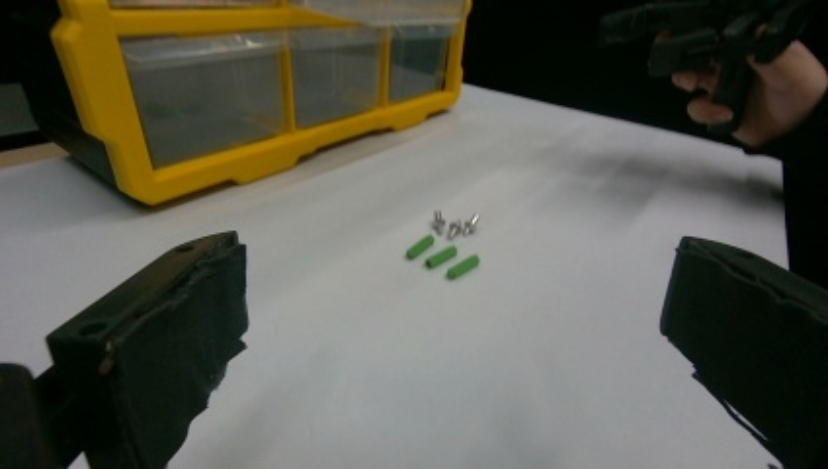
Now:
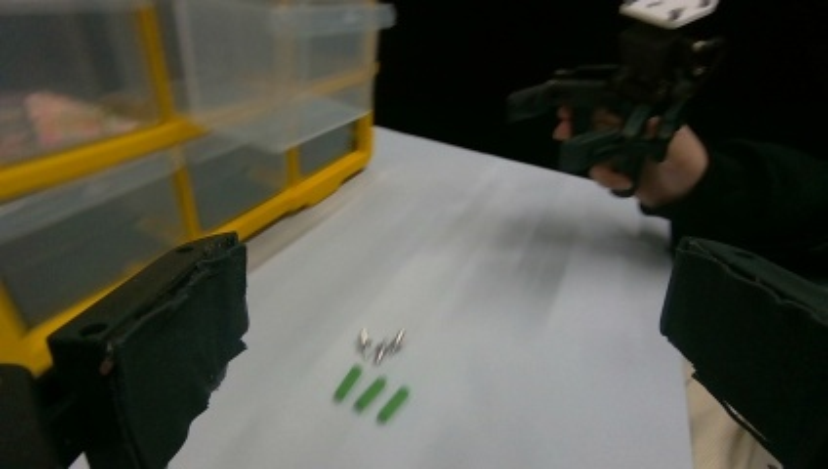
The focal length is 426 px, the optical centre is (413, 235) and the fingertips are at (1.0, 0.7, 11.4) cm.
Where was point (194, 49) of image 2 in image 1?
out of view
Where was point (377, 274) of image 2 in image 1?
[457, 179]
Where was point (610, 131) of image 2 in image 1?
[707, 32]
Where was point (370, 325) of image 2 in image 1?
[447, 211]
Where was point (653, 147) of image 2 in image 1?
[757, 46]
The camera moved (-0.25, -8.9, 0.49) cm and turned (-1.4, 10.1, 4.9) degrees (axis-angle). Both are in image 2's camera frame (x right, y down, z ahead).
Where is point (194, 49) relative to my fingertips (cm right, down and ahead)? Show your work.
Same point in image 1: out of view, so can't triangulate
Depth by eye ~ 25.5 cm
Right of the camera ~ -13.3 cm
Down from the camera ~ -11.2 cm
Offset = (right, down, depth) - fingertips = (-13.3, -11.2, 25.5) - (1.0, 0.7, 11.4) = (-14.3, -11.9, 14.1) cm
Between the fingers? no
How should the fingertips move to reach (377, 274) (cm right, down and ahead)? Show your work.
Same point in image 1: (457, 179)
Lens distortion: small
With the camera's turn undone = (457, 179) rotated by (1.4, -10.1, -4.9) degrees = (376, 168)
Disparity in y = 168 - 274 = -106 px
Pixels from centre = 168 - 235 = -67 px
Depth = (focal length * move down - pixels from centre * move ahead) / disparity = (426 * (-8.9) - (-67) * 0.49) / (-106) = (-3791.4 - (-32.83)) / (-106) = -3758.57 / (-106) = 35.5 cm
Right of the camera = (x - centre x) * depth / focal length = (377 - 413) * 35.5 / 426 = -3.0 cm
Down from the camera = (y - centre y) * depth / focal length = (274 - 235) * 35.5 / 426 = 3.2 cm
Offset = (right, down, depth) - fingertips = (-3.0, 3.2, 35.5) - (1.0, 0.7, 11.4) = (-4.0, 2.5, 24.1) cm
Between the fingers? no
